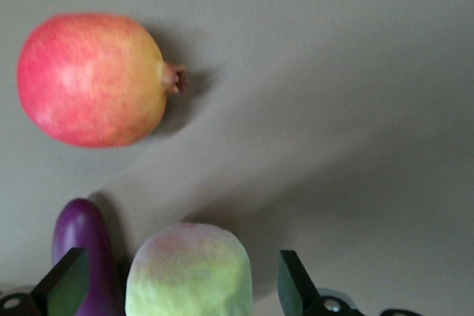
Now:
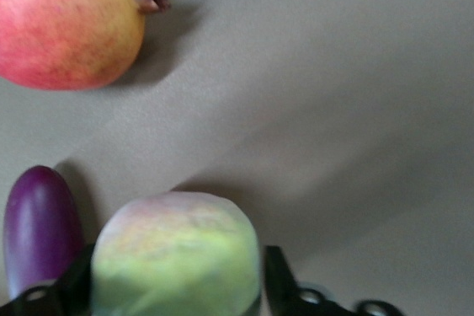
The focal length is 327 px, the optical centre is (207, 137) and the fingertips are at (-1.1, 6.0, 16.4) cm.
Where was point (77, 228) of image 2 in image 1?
[108, 247]
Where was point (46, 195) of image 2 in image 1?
[85, 222]
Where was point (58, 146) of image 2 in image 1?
[94, 180]
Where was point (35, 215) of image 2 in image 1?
[77, 238]
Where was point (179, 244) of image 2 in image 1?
[193, 273]
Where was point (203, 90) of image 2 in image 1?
[210, 140]
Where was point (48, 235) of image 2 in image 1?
[87, 254]
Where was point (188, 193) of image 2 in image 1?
[197, 226]
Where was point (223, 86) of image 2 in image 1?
[227, 137]
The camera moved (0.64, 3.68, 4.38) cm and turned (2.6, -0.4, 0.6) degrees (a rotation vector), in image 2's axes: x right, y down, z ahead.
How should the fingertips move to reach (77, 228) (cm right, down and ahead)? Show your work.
Match in image 1: (108, 247)
Lens distortion: small
With the camera's turn undone = (108, 247) rotated by (-2.6, 0.4, -0.6) degrees = (110, 265)
Parallax in y = 265 − 228 = 37 px
Pixels from centre = 265 − 137 = 128 px
Depth = (focal length × move down − pixels from centre × move ahead) ÷ parallax = (327 × 3.68 − 128 × 4.38) ÷ 37 = (1203.36 − 560.64) ÷ 37 = 642.72 ÷ 37 = 17.4 cm
Right of the camera = (x − centre x) × depth ÷ focal length = (77 − 207) × 17.4 ÷ 327 = -6.9 cm
Down from the camera = (y − centre y) × depth ÷ focal length = (228 − 137) × 17.4 ÷ 327 = 4.8 cm
From the fingertips = (right, down, depth) − fingertips = (-6.9, 4.8, 17.4) − (-1.1, 6.0, 16.4) = (-5.8, -1.2, 1.0) cm
Between the fingers? no
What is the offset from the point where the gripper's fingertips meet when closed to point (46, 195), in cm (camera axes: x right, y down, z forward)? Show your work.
Match in image 1: (85, 222)
Lens distortion: small
With the camera's turn undone = (85, 222) rotated by (-2.6, 0.4, -0.6) degrees = (87, 239)
Parallax in y = 239 − 195 = 44 px
Pixels from centre = 239 − 137 = 102 px
Depth = (focal length × move down − pixels from centre × move ahead) ÷ parallax = (327 × 3.68 − 102 × 4.38) ÷ 44 = (1203.36 − 446.76) ÷ 44 = 756.6 ÷ 44 = 17.2 cm
Right of the camera = (x − centre x) × depth ÷ focal length = (46 − 207) × 17.2 ÷ 327 = -8.5 cm
Down from the camera = (y − centre y) × depth ÷ focal length = (195 − 137) × 17.2 ÷ 327 = 3.1 cm
From the fingertips = (right, down, depth) − fingertips = (-8.5, 3.1, 17.2) − (-1.1, 6.0, 16.4) = (-7.4, -2.9, 0.8) cm
Between the fingers? no
